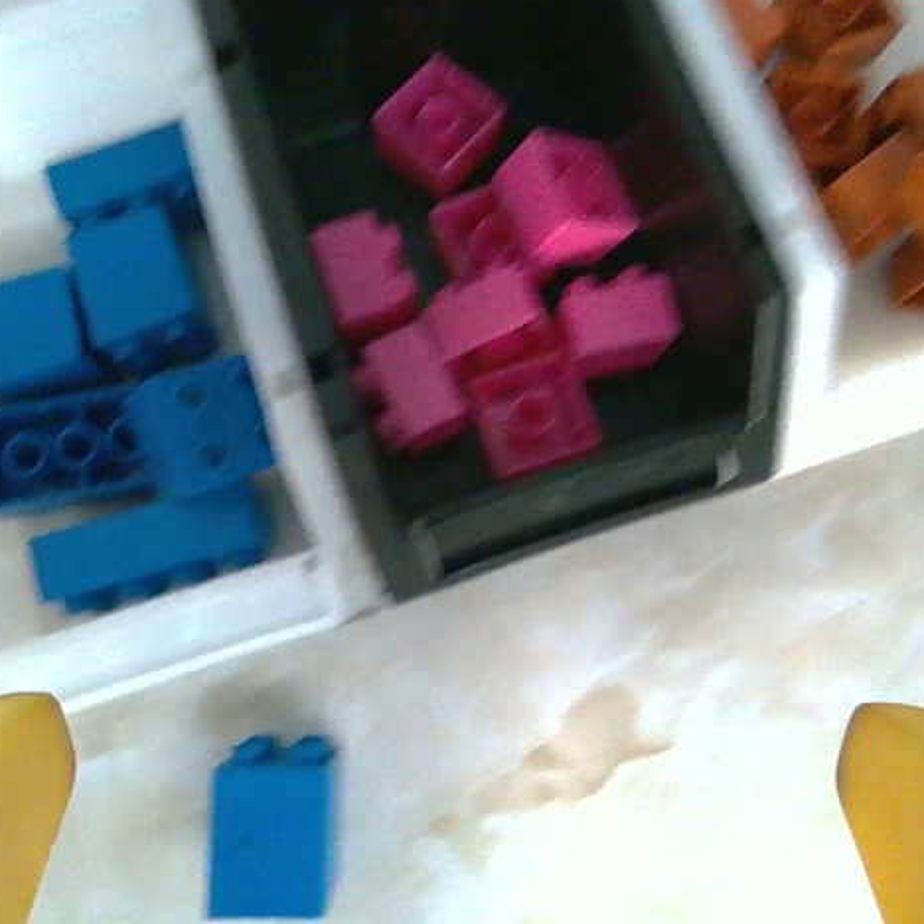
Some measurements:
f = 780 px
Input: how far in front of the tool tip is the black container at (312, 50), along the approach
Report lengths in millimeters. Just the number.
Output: 199
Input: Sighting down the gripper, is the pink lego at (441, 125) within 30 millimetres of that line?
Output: No.
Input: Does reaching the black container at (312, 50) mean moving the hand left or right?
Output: left
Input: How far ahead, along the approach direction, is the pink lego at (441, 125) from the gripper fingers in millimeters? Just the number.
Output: 212
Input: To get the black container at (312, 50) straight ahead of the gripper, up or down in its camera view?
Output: up
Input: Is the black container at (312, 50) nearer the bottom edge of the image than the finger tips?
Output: No.
